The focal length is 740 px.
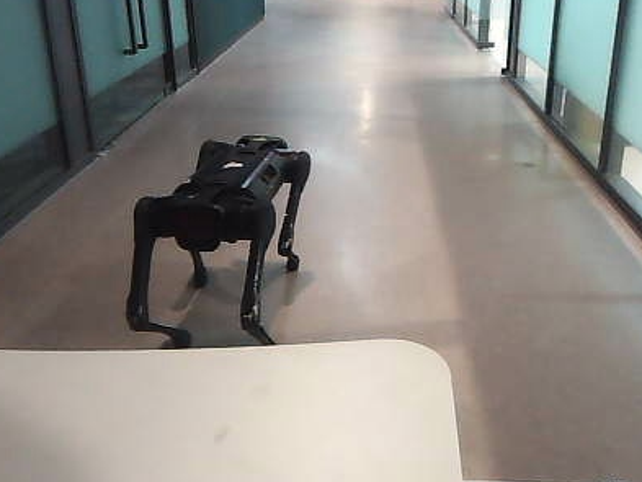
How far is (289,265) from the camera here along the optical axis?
2.59 metres

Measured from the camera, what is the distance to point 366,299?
7.682ft

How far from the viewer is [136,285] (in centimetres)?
181.9

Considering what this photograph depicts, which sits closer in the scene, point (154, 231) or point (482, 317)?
point (154, 231)

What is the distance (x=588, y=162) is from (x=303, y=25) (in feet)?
14.47

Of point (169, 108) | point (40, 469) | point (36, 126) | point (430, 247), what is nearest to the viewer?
point (40, 469)

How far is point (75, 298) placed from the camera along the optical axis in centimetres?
241.8

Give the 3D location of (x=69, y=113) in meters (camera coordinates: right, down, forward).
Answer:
(-1.178, -0.601, 3.614)

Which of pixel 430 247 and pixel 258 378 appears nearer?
pixel 258 378

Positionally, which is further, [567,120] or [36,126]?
[567,120]

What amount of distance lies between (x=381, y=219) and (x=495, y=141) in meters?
1.39

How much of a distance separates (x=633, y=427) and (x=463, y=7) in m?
6.16

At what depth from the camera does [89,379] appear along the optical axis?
0.58 meters

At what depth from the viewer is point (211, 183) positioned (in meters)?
1.93

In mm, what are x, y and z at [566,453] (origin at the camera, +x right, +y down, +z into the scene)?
(541, 469, 1611)

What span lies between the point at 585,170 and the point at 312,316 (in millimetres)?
1923

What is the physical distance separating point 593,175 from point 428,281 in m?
1.44

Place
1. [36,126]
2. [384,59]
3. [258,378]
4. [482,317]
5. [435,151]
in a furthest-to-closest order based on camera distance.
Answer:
[384,59], [435,151], [36,126], [482,317], [258,378]

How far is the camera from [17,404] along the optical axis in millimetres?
556

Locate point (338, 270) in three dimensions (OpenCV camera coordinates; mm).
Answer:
(62, 101, 2546)

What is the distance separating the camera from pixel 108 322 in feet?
7.41

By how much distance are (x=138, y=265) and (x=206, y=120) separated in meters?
2.90

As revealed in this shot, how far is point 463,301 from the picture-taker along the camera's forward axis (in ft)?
7.57
